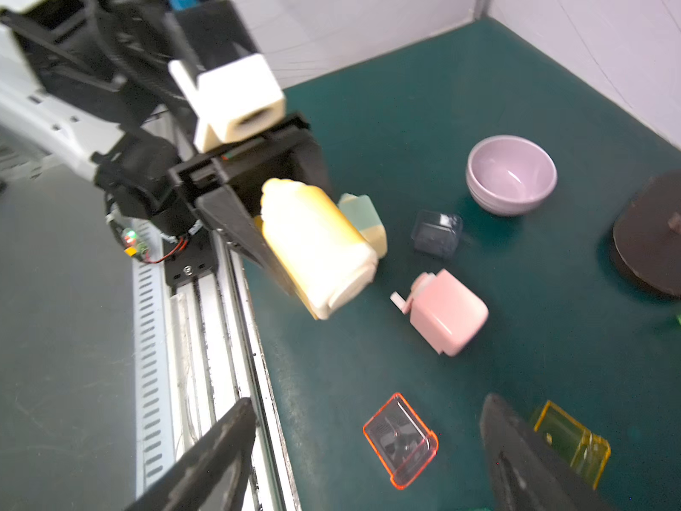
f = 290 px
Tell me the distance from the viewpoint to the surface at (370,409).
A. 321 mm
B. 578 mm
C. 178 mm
A
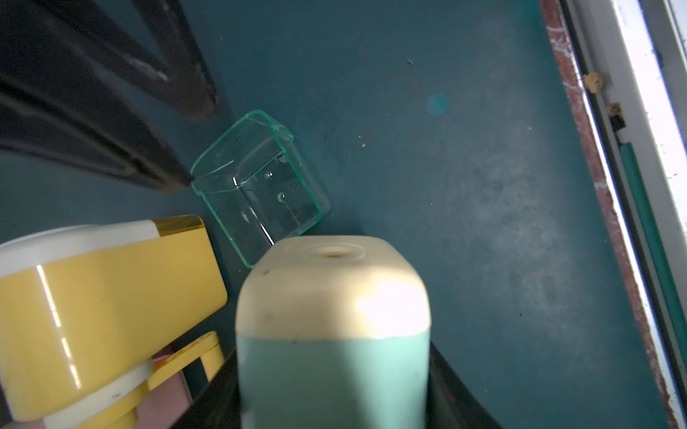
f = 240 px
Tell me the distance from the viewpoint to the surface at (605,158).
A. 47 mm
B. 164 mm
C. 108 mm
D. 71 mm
C
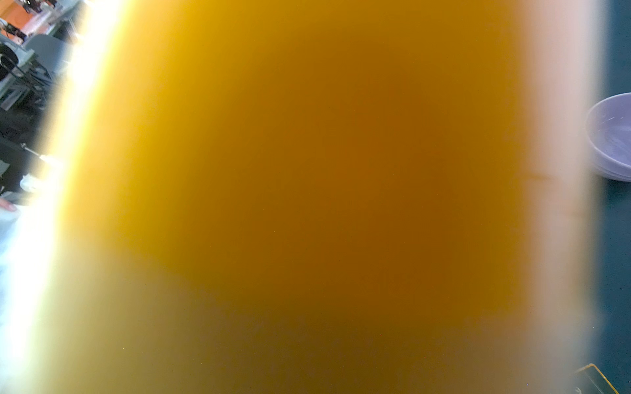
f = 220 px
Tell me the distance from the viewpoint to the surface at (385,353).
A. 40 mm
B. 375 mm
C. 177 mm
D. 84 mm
D
